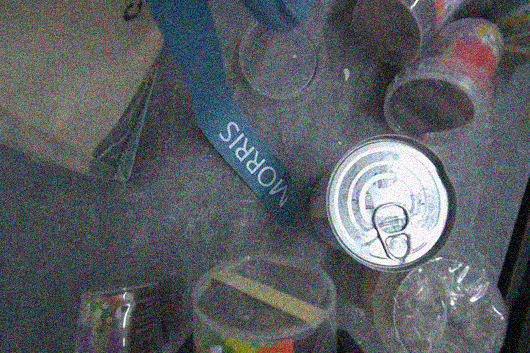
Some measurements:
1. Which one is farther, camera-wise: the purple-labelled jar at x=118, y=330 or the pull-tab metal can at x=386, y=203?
purple-labelled jar
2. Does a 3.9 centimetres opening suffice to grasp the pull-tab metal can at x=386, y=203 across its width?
no
